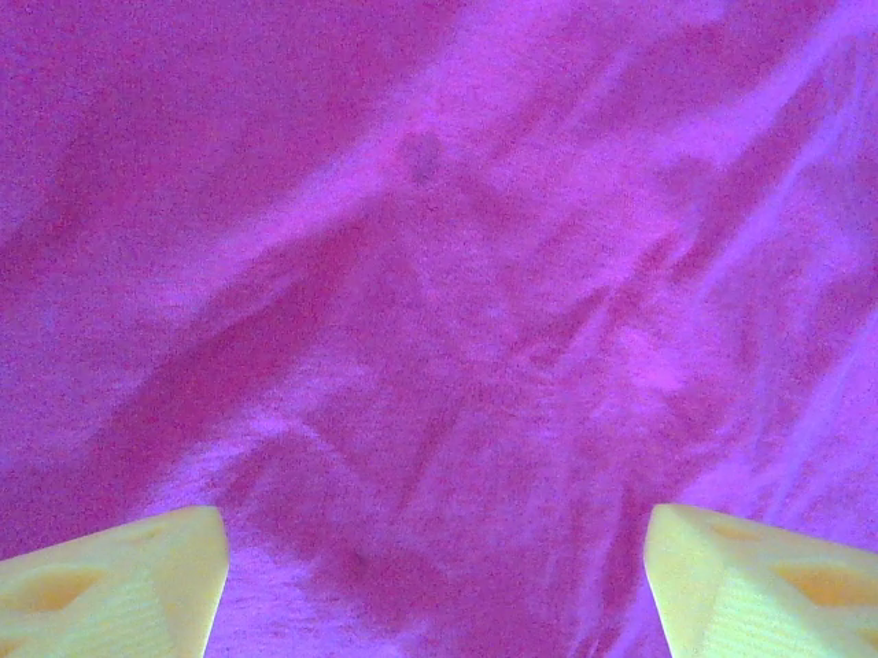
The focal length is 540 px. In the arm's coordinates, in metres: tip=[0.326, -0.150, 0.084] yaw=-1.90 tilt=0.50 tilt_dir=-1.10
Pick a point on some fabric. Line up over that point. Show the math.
Fabric: pixel (434, 288)
Spot straight below the gripper: (355, 434)
Error right in the picture: about 0.023 m
Error up in the picture: about 0.040 m
Picture right, in the arm's axes = (cos(yaw), sin(yaw)) = (cos(-1.90), sin(-1.90)) = (-0.323, -0.946)
Picture up, in the arm's axes = (-sin(yaw), cos(yaw)) = (0.946, -0.323)
Move = error right * picture right + error up * picture up = 0.023 * (-0.323, -0.946) + 0.040 * (0.946, -0.323) = (0.030, -0.035) m
Target = tip + move = (0.326, -0.150) + (0.030, -0.035) = (0.356, -0.185) m
Length of the move = sqrt(0.030^2 + (-0.035)^2) = 0.046 m
Already lined up (within 0.02 m)? 0.046 >= 0.02, so no
